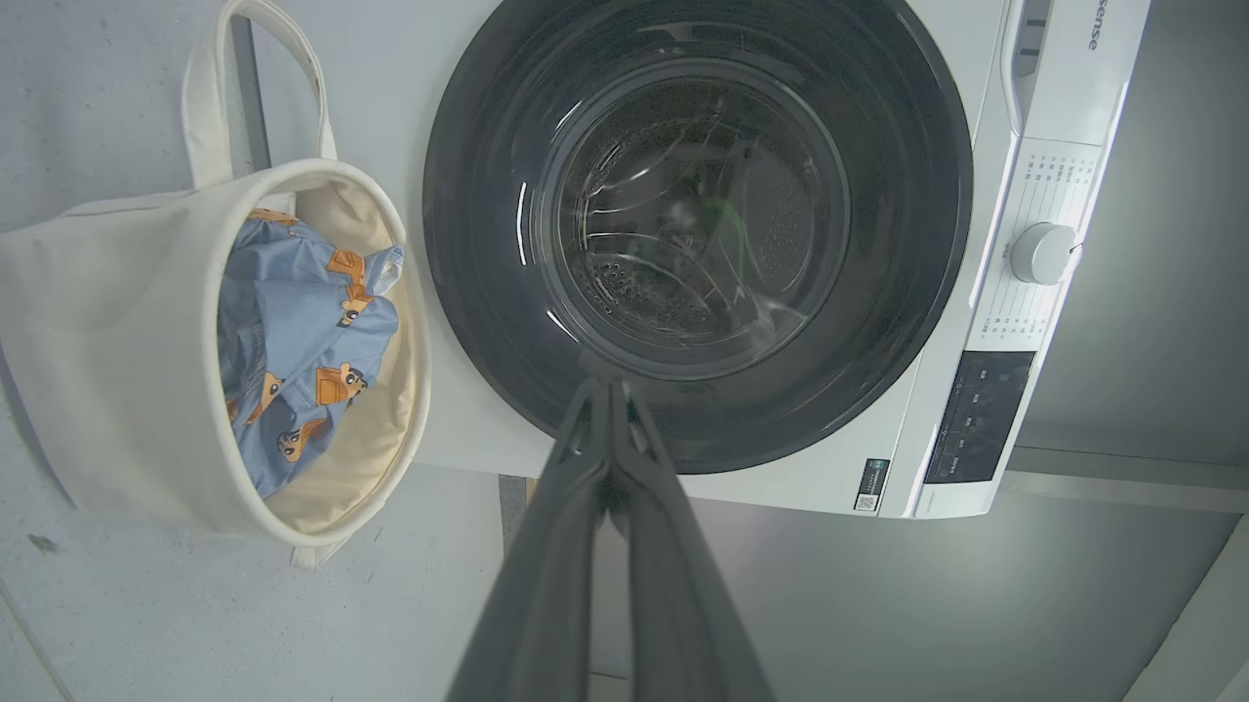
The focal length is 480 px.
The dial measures 64 millimetres across.
